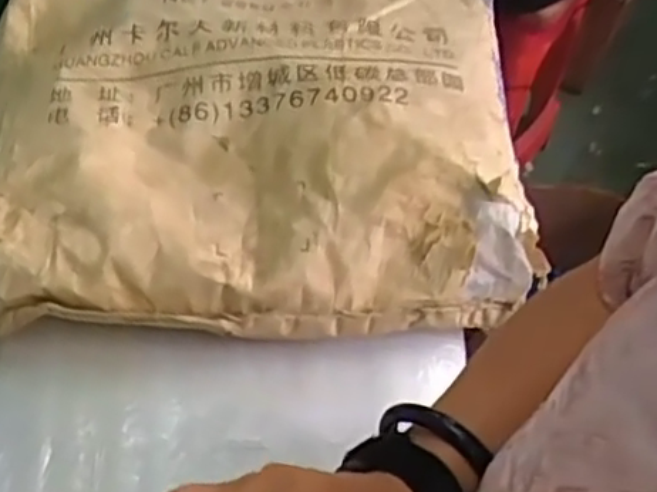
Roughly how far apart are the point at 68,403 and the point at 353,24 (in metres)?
0.404

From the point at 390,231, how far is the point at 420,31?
8.89 inches

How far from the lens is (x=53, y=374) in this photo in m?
0.601

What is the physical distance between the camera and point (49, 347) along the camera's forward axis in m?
0.607

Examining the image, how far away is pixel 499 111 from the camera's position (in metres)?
0.743

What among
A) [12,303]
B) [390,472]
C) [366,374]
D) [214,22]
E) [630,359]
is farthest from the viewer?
[214,22]

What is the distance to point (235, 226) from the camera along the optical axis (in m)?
0.638

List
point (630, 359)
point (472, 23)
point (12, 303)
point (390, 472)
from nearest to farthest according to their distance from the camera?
point (630, 359) → point (390, 472) → point (12, 303) → point (472, 23)

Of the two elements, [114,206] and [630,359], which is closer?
[630,359]

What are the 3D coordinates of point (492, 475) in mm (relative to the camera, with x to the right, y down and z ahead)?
(65, 93, 343)

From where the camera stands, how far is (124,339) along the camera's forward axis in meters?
0.620

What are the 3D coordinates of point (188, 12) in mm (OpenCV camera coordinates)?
(-127, -210, 736)

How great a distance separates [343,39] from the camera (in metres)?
0.720

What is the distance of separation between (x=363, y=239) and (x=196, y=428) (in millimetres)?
189

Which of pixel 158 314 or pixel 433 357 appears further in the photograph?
pixel 433 357

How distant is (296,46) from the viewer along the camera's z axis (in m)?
0.717

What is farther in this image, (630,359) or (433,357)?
(433,357)

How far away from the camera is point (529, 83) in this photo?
60.33 inches

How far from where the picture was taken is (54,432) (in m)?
0.580

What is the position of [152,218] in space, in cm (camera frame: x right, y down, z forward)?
(-13.5, -2.1, 61.5)

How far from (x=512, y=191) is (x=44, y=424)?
0.397 meters

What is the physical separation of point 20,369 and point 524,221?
1.325 feet

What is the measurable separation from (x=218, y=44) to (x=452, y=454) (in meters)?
0.444
